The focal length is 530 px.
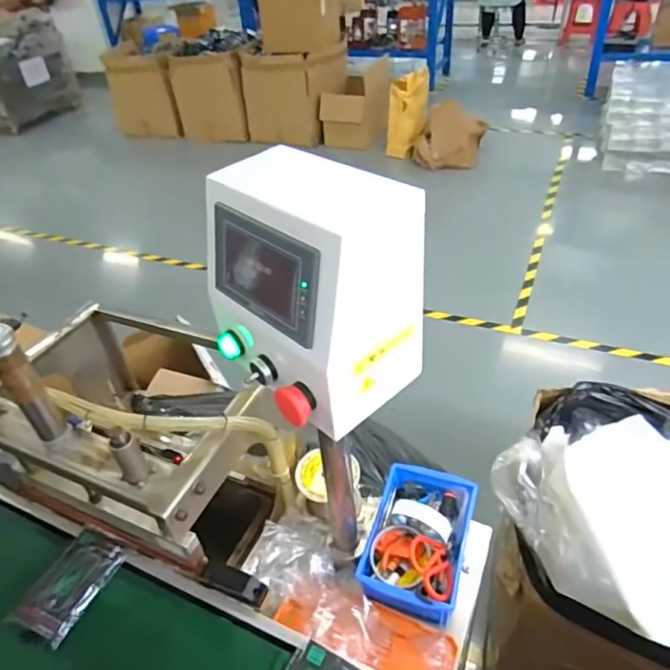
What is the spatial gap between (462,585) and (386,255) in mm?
564

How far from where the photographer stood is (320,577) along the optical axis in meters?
0.764

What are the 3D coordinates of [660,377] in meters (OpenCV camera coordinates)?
(1.208, 0.158, 1.999)

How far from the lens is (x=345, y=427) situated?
1.577 ft

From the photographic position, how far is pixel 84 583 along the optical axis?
0.699 m

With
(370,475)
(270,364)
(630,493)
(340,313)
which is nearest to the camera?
(340,313)

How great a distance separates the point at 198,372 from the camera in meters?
1.983

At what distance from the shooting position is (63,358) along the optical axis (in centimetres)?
83.0

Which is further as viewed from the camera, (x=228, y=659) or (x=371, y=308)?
(x=228, y=659)

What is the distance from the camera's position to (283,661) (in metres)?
0.627

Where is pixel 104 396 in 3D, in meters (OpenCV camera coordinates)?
(-0.419, 0.112, 0.961)

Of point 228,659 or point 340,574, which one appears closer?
point 228,659

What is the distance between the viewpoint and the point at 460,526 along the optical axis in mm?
778

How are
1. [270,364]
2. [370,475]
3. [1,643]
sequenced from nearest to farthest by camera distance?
[270,364], [1,643], [370,475]

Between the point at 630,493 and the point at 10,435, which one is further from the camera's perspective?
the point at 630,493

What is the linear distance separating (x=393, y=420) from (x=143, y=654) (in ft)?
7.357

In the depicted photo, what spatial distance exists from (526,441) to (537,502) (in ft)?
0.419

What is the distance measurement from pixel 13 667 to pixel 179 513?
296 mm

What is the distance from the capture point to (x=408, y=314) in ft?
1.530

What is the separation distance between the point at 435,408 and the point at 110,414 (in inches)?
89.97

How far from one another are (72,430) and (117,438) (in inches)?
5.50

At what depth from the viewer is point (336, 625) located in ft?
2.340

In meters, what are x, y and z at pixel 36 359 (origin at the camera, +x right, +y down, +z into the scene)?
(-0.445, 0.037, 0.785)
